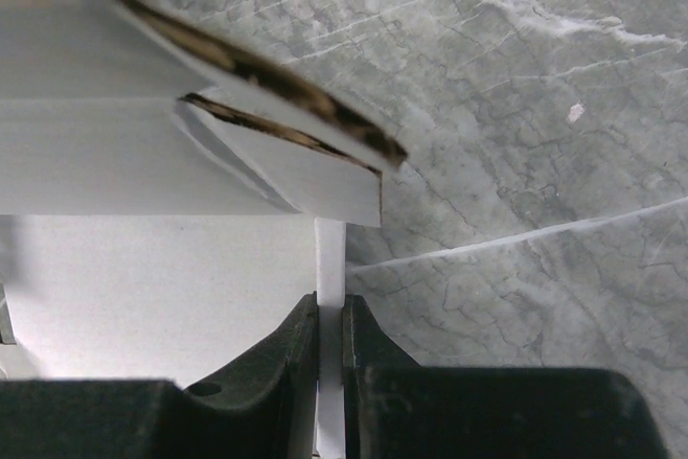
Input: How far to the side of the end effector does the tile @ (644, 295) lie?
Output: Right 0.097 m
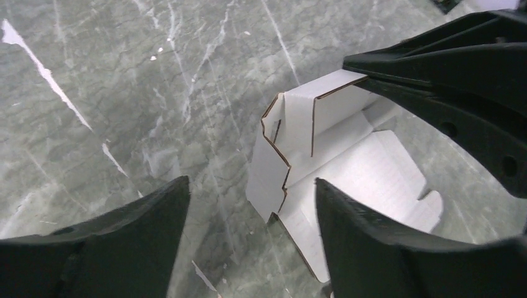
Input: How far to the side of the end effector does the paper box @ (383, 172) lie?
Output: Right 0.120 m
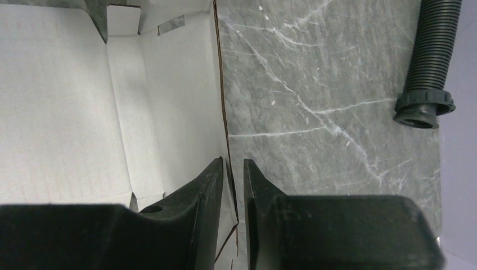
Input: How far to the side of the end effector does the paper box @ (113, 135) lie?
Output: Left 0.095 m
